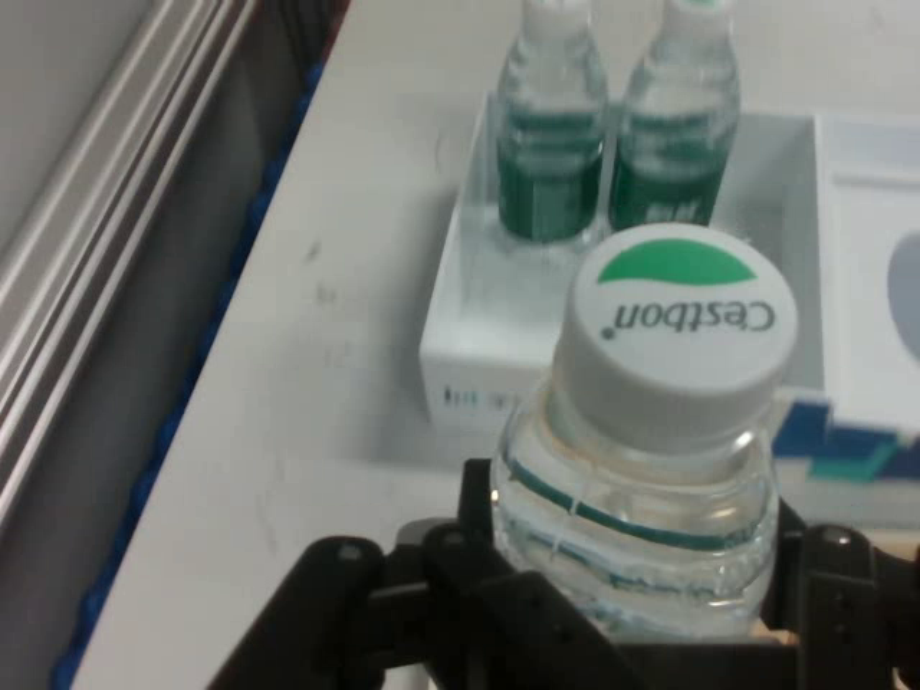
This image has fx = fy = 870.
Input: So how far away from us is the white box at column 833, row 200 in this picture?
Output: 48 cm
